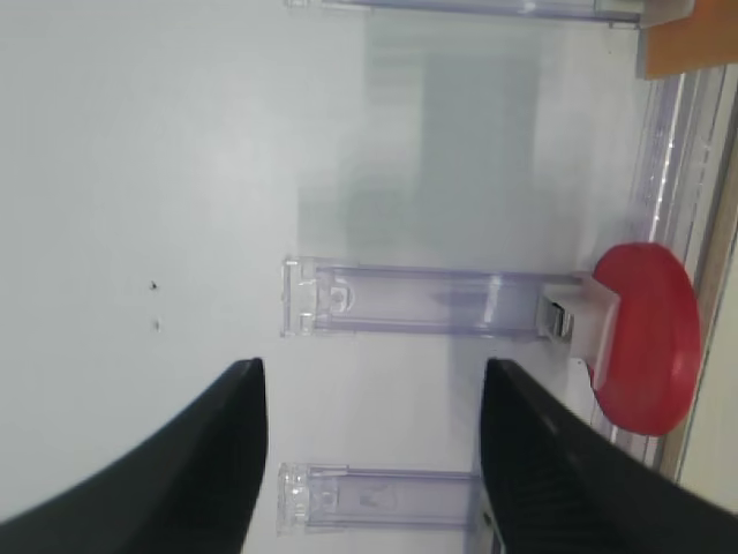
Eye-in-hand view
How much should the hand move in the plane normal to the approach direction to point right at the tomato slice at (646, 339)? Move 106 millimeters to the right and 41 millimeters down.
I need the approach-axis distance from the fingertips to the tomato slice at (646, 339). 88 millimeters from the fingertips.
